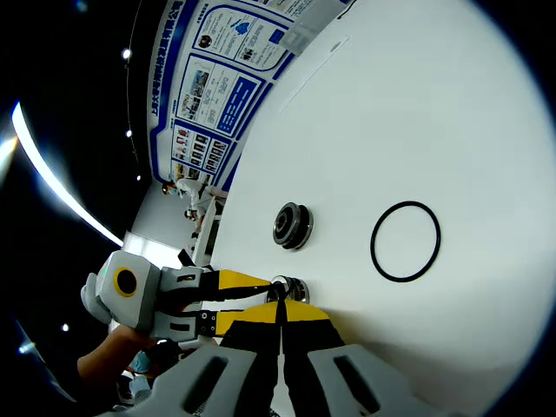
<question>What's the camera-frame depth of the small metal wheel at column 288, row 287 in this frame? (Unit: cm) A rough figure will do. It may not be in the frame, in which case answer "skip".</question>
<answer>13 cm.</answer>
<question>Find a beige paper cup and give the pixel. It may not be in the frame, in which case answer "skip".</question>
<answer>skip</answer>
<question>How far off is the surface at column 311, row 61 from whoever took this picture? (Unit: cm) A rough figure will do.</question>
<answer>41 cm.</answer>
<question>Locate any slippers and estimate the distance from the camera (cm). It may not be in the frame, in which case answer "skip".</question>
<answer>skip</answer>
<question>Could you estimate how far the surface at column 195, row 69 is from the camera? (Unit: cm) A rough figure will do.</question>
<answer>155 cm.</answer>
